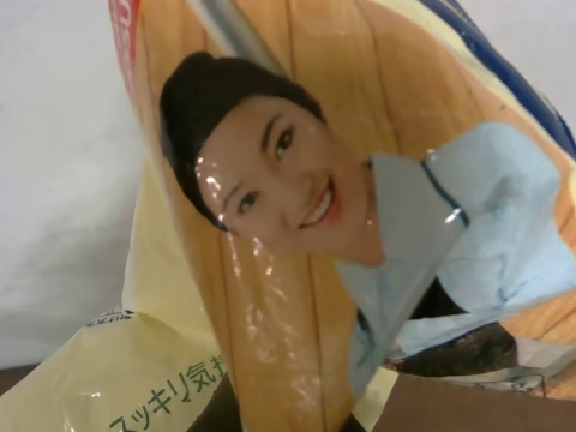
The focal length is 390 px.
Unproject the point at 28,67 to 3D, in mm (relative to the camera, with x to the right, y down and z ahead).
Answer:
(-106, -60, 154)

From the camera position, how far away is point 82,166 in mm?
192

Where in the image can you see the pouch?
[352, 241]

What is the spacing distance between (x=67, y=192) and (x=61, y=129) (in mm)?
42

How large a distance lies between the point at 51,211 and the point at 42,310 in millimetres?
120

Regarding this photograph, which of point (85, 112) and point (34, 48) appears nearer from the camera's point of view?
point (34, 48)

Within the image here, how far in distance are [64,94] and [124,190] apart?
58mm

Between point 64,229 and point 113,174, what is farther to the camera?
point 64,229

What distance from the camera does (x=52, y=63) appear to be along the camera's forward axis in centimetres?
15.3

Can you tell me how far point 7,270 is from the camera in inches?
9.95

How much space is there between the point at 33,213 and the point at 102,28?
0.123m

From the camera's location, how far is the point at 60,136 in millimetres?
179

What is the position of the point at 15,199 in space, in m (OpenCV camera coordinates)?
(-0.149, -0.009, 0.207)

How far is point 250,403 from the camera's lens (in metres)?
0.061

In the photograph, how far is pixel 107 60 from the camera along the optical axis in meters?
0.153

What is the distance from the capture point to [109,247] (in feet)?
0.784

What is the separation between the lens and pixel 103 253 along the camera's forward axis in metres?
0.244
